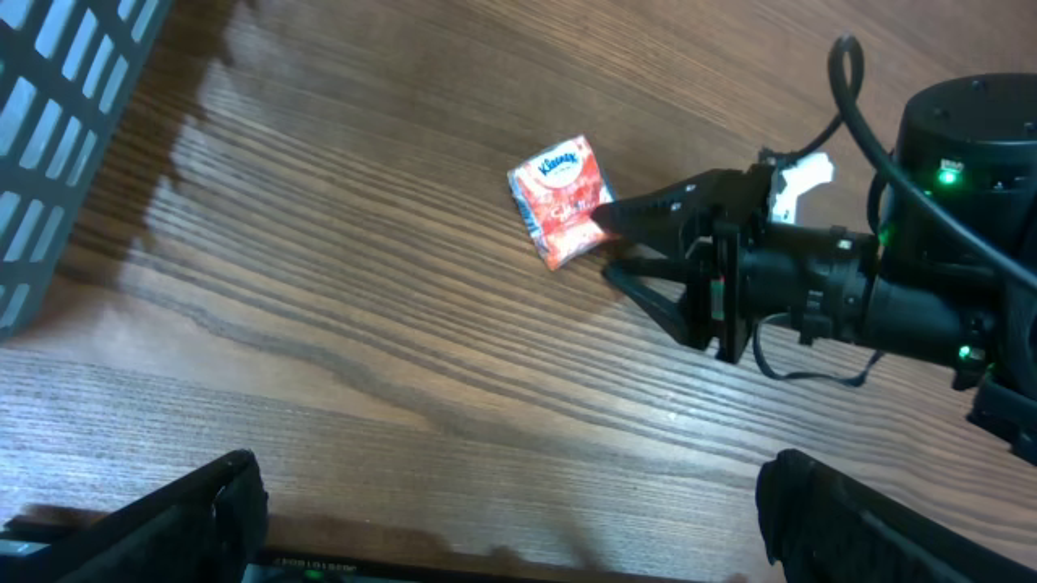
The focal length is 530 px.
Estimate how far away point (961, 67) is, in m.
0.487
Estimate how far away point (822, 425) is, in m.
0.432
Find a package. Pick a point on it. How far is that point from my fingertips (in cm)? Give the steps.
Where the fingertips would meet: pixel (513, 478), depth: about 9.5 cm
Package: pixel (559, 185), depth: about 32.8 cm
Forward = object depth - fingertip depth = 32.8 - 9.5 = 23.3 cm
Right of the fingertips: about 2.6 cm
Down from the fingertips: about -10.1 cm
Straight-line distance = sqrt(forward^2 + right^2 + down^2) = sqrt(23.3^2 + 2.6^2 + (-10.1)^2) = 25.5 cm
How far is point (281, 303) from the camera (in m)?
0.304
